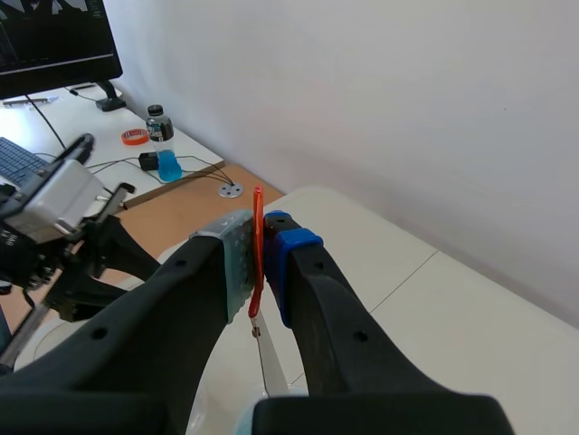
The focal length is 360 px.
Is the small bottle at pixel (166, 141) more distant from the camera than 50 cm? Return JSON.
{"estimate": true}
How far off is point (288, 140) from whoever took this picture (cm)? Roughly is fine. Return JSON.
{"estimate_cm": 94}
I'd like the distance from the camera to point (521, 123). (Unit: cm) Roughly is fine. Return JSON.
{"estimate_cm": 54}
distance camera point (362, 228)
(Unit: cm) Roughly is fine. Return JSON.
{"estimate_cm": 62}
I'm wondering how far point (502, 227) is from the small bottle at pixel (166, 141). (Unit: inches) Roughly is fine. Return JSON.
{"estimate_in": 34}
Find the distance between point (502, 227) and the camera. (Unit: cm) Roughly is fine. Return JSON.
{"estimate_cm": 63}
